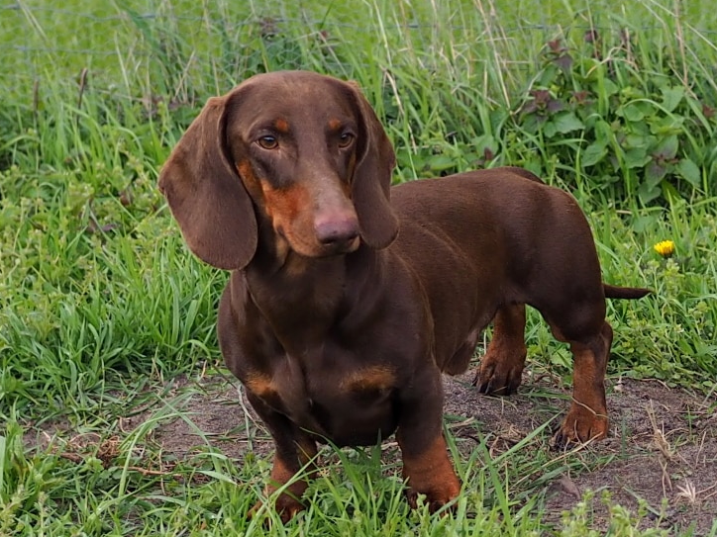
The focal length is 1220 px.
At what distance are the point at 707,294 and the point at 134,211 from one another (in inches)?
90.4

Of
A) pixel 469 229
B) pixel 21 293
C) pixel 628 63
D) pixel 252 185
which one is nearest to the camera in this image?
pixel 252 185

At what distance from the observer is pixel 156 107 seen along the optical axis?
560 cm

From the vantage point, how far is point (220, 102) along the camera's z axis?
2.95 metres

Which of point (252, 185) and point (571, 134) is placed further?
point (571, 134)

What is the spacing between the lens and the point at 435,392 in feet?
10.3

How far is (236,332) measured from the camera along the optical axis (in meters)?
3.18

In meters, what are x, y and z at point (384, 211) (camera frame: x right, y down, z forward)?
(0.06, -0.14, 3.00)

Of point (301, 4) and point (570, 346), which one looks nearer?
point (570, 346)

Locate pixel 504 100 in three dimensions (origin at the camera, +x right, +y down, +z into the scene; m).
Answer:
(0.64, -0.73, 5.34)

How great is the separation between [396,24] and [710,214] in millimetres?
1683

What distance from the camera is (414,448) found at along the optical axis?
3.19 m

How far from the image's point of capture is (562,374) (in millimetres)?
4257

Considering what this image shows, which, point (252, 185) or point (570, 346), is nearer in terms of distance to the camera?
point (252, 185)

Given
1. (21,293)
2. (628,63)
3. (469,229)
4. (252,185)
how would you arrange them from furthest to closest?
(628,63), (21,293), (469,229), (252,185)

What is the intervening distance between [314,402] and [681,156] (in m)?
2.65

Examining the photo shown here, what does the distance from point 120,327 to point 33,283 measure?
449 mm

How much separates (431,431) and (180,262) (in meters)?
1.67

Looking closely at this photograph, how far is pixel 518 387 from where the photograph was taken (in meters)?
4.11

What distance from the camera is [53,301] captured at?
14.2 feet

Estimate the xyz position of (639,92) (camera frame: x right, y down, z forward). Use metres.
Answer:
(1.18, -0.74, 5.17)

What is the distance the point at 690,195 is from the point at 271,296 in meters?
2.63

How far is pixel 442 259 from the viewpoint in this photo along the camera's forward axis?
3473mm
